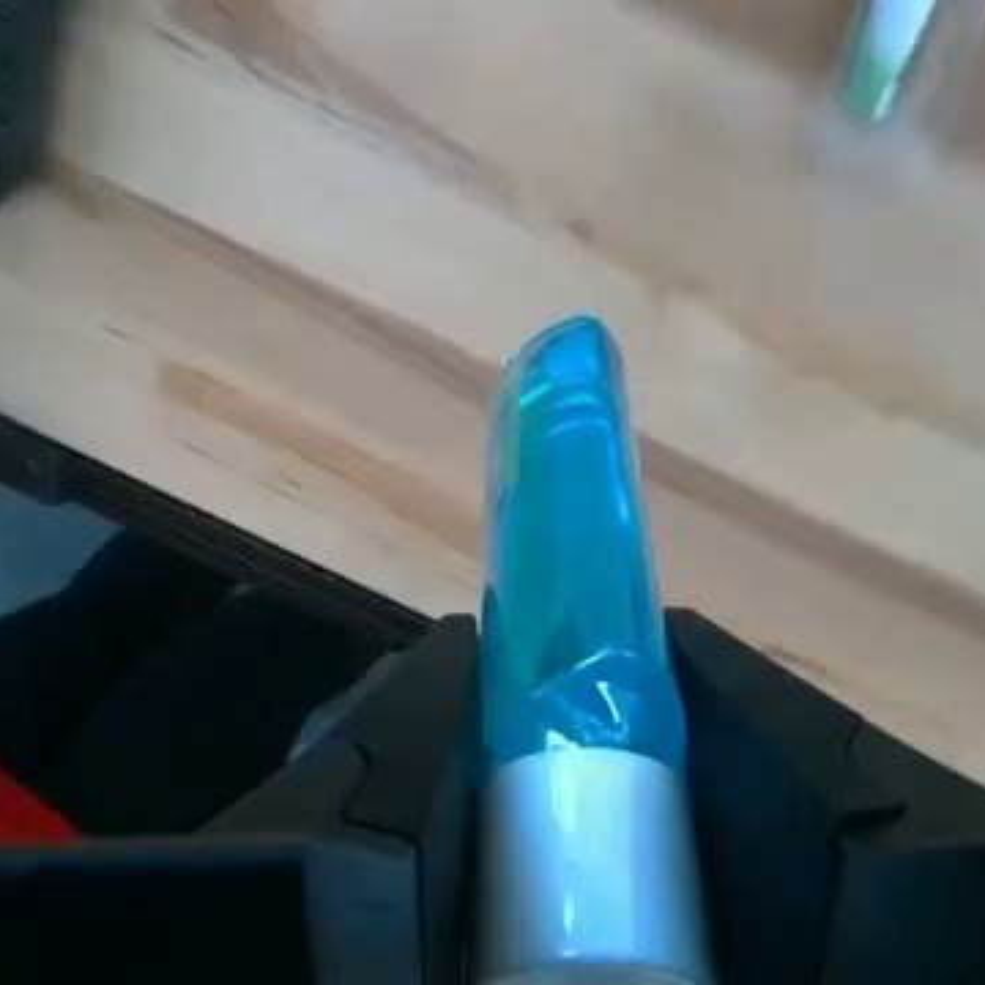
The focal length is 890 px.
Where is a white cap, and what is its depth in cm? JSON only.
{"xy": [589, 912], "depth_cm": 6.9}
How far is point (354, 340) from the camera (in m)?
0.24
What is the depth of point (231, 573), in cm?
30.0
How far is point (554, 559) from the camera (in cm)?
9.9
